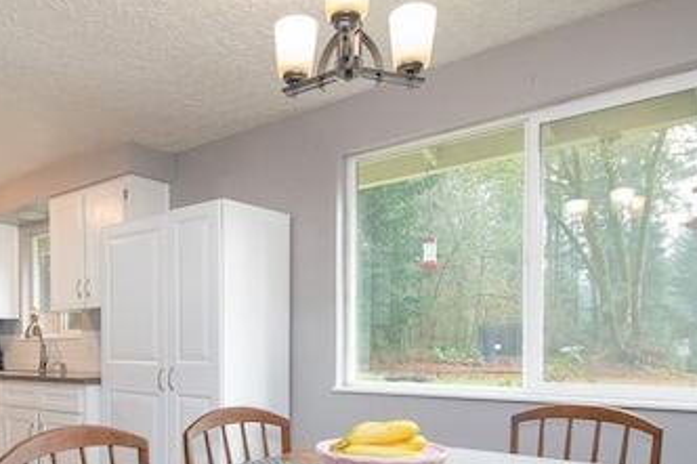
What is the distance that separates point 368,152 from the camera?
340 centimetres

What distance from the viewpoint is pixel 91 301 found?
12.8ft

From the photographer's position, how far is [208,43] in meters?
2.68

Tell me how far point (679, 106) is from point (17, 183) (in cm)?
415

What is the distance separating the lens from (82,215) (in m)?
4.03

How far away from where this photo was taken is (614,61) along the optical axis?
274 cm

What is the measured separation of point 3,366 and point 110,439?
4.32m

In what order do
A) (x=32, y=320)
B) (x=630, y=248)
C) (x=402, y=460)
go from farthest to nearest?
(x=32, y=320), (x=630, y=248), (x=402, y=460)

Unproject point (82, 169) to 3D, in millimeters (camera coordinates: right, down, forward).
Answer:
(-1797, -431, 4049)

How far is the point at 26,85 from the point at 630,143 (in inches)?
105

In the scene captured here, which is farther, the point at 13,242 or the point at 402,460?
the point at 13,242

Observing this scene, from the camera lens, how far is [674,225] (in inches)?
105

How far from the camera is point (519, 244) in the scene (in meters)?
2.98

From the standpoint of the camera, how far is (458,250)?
313 centimetres

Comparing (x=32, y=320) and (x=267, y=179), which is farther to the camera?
(x=32, y=320)

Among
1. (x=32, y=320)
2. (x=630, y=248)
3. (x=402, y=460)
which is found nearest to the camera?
(x=402, y=460)

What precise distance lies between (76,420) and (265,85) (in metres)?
2.22

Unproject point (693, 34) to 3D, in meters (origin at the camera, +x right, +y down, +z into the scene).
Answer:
(1.20, -0.68, 2.61)

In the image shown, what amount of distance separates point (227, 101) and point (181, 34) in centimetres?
76

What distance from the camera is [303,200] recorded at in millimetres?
3494

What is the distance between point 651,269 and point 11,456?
241 cm

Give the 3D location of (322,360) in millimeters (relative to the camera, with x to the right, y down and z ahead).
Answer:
(-149, 687, 3300)

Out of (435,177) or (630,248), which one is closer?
(630,248)
